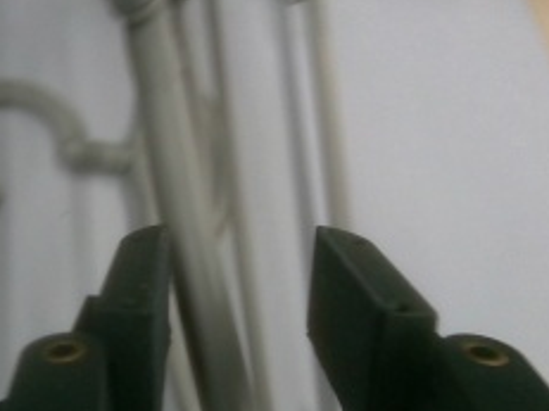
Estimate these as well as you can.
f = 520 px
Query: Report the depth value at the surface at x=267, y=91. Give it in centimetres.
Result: 29.2 centimetres
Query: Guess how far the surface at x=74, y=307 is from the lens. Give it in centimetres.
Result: 19.8 centimetres
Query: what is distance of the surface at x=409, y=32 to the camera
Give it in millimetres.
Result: 373 millimetres
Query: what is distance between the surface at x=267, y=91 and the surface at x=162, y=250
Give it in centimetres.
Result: 20.9 centimetres
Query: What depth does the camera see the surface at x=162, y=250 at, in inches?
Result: 3.8 inches
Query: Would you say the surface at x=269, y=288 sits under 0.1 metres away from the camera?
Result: nope
